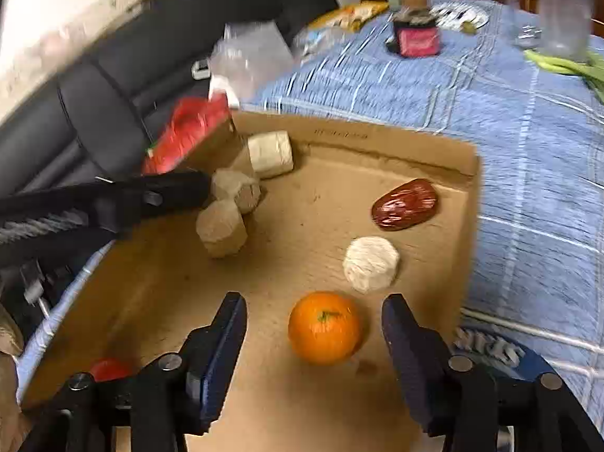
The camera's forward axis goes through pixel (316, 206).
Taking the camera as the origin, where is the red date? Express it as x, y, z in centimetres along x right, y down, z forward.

[5.4, -0.7, 18.4]

